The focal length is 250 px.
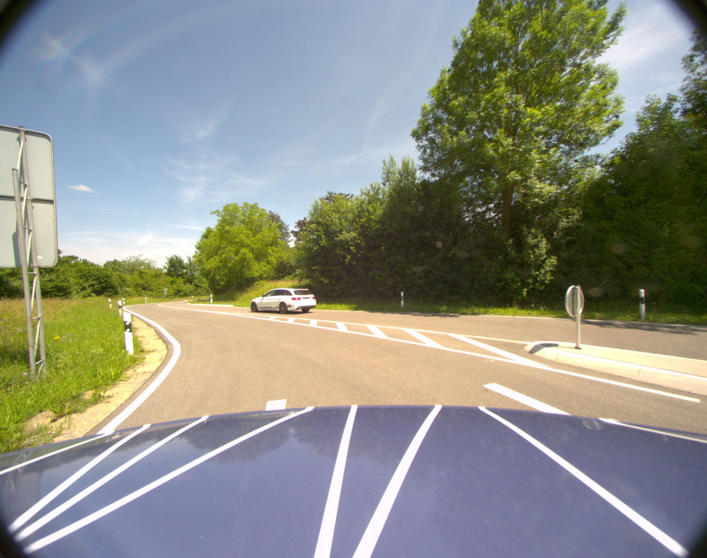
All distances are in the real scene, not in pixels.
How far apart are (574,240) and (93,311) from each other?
3283 centimetres

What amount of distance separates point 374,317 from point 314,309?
3694mm

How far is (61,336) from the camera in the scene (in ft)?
30.1

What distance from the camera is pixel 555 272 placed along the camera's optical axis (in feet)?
37.9

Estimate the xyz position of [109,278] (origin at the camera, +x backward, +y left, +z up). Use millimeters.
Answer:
(-42027, 41514, 491)

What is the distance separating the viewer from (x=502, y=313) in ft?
36.5

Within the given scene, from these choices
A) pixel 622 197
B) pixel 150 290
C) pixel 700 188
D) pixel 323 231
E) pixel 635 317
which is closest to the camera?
pixel 635 317

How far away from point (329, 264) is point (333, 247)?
1570mm

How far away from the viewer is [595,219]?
38.0 feet

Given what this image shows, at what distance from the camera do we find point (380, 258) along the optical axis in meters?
17.6

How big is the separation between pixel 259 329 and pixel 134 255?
3457 inches

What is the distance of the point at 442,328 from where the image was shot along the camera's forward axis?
877 cm

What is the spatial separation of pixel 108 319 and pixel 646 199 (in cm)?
2715

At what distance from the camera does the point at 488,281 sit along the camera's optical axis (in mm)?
13760

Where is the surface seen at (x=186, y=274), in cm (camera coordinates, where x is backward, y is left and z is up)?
(-6799, 4614, 207)

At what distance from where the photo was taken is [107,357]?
5.32m

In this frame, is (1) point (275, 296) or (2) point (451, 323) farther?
(1) point (275, 296)

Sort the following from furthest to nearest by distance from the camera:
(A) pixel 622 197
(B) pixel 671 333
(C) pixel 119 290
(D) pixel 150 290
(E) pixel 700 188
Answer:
(D) pixel 150 290, (C) pixel 119 290, (A) pixel 622 197, (E) pixel 700 188, (B) pixel 671 333

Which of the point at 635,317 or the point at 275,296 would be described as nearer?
the point at 635,317

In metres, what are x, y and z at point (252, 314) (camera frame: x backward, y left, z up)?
(-15.19, 6.23, -1.99)

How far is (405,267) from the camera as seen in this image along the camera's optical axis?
17114mm

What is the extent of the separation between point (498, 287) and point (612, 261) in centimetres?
437

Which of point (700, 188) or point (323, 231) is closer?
point (700, 188)
